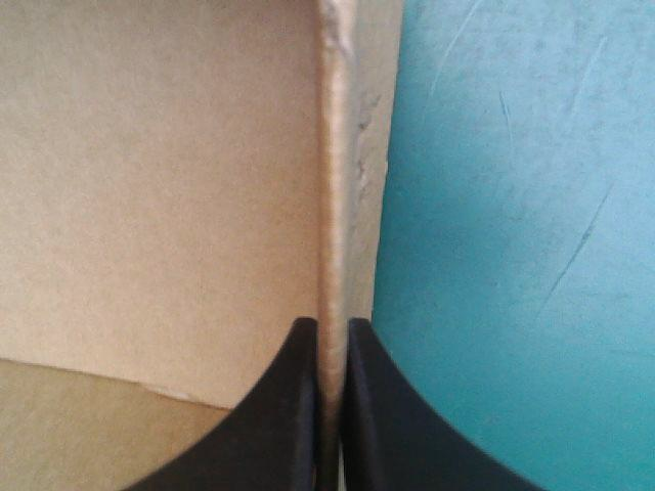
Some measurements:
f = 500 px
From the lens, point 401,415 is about 7.9 centimetres away.
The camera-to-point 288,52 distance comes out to 18.0 centimetres.
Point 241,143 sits 19.0 centimetres from the camera.
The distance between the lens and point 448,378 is 20.2 centimetres.
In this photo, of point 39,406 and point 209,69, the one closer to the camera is point 209,69.
